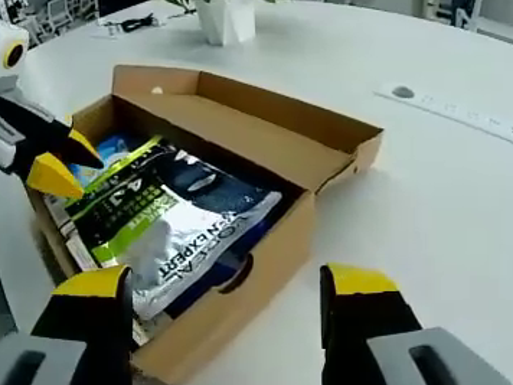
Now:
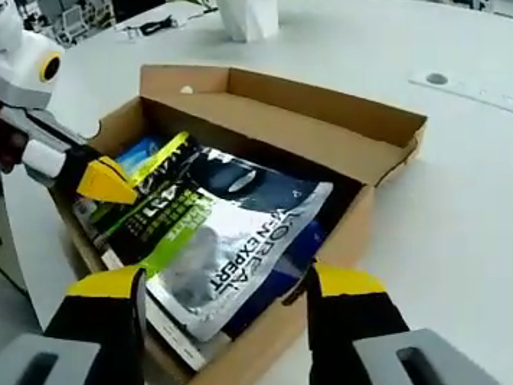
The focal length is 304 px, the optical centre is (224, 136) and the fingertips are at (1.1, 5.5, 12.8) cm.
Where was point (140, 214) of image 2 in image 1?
[107, 203]
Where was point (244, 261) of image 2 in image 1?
[191, 254]
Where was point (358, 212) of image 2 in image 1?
[295, 216]
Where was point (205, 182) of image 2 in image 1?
[169, 180]
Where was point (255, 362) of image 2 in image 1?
[200, 343]
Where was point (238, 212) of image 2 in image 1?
[193, 210]
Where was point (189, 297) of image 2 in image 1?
[138, 280]
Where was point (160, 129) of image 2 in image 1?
[132, 127]
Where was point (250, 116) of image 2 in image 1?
[212, 119]
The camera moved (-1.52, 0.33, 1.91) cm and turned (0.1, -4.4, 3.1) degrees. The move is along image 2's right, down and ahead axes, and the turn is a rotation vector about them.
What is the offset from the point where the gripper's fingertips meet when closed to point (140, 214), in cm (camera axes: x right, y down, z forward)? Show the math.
Match in image 1: (107, 203)
Lens distortion: small
Corrected for the turn = (107, 203) rotated by (-0.1, 4.4, -3.1) degrees = (137, 207)
Shift in y = 207 - 214 = -7 px, too small to triangulate
Depth by eye ~ 22.3 cm
Right of the camera ~ -6.5 cm
Down from the camera ~ 6.0 cm
From the fingertips = (right, down, depth) - fingertips = (-6.5, 6.0, 22.3) - (1.1, 5.5, 12.8) = (-7.6, 0.5, 9.5) cm
Between the fingers? no
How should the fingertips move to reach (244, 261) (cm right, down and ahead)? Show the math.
Match in image 1: (191, 254)
Lens distortion: too large to triangulate
Depth by eye ~ 16.0 cm
Right of the camera ~ 1.1 cm
Down from the camera ~ 7.0 cm
From the fingertips = (right, down, depth) - fingertips = (1.1, 7.0, 16.0) - (1.1, 5.5, 12.8) = (0.0, 1.5, 3.2) cm
Between the fingers? no
